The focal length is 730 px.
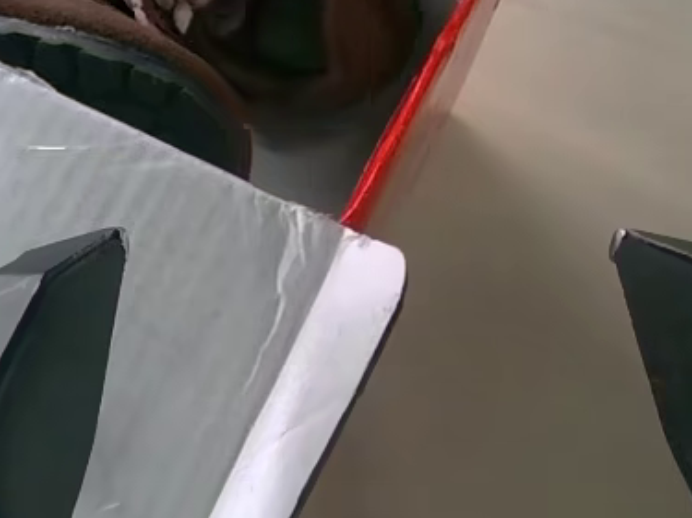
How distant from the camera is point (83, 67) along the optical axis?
157mm

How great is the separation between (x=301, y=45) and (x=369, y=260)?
0.394 ft

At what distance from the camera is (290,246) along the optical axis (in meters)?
0.117

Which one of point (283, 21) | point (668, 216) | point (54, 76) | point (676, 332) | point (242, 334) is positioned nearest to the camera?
point (676, 332)

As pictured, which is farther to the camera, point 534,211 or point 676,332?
point 534,211

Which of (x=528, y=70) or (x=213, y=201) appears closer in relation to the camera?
(x=213, y=201)

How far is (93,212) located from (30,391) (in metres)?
0.054

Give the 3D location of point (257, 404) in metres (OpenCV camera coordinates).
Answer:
(-0.014, 0.022, 0.114)

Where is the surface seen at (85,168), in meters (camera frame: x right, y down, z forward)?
(-0.044, -0.015, 0.121)

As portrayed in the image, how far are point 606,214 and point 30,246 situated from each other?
19.4 cm

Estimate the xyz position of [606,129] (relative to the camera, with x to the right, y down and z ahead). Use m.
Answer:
(0.097, -0.048, 0.277)

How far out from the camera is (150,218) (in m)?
0.119

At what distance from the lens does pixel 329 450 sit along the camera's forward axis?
0.321ft

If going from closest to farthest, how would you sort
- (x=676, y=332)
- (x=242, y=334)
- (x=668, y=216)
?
(x=676, y=332), (x=242, y=334), (x=668, y=216)

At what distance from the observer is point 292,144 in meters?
0.243

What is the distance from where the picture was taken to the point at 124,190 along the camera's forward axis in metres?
0.120

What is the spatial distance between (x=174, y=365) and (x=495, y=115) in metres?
0.187

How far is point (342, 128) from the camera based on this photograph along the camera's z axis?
245mm

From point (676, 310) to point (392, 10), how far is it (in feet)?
0.495

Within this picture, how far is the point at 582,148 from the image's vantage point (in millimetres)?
269

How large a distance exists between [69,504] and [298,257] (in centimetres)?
4.9

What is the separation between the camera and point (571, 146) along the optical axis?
0.880 feet

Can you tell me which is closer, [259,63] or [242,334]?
[242,334]
